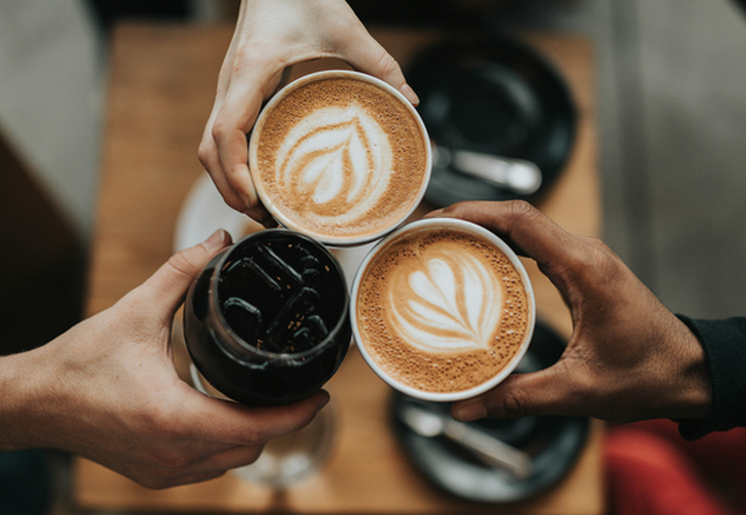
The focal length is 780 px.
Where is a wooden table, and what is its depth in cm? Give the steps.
Pixel: (145, 243)
Edges: (112, 49), (514, 512)
Size in the image = sqrt((514 - 112)^2 + (512 - 49)^2) = 613 px
Real size: about 46.3 cm
Distance = focal length * real size / size in the image = 780 * 46.3 / 613 = 58.9 cm
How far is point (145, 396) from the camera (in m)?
0.399
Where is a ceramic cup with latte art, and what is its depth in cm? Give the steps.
Pixel: (442, 309)
Edges: (358, 272), (527, 347)
Size in the image = sqrt((527 - 358)^2 + (347 - 272)^2) = 185 px
Real size: about 10.2 cm
Distance = focal length * real size / size in the image = 780 * 10.2 / 185 = 43.0 cm
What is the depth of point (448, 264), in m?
0.433
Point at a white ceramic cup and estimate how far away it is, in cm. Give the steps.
Pixel: (459, 228)
Edges: (426, 220), (463, 398)
Size in the image = sqrt((463 - 426)^2 + (398 - 220)^2) = 182 px
Real size: about 10.1 cm
Distance = focal length * real size / size in the image = 780 * 10.1 / 182 = 43.3 cm
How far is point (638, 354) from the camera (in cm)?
42.2
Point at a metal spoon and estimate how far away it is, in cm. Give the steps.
Pixel: (467, 439)
Edges: (401, 409), (532, 470)
Size in the image = sqrt((532 - 401)^2 + (470 - 409)^2) = 145 px
Real size: about 10.7 cm
Distance = focal length * real size / size in the image = 780 * 10.7 / 145 = 57.6 cm
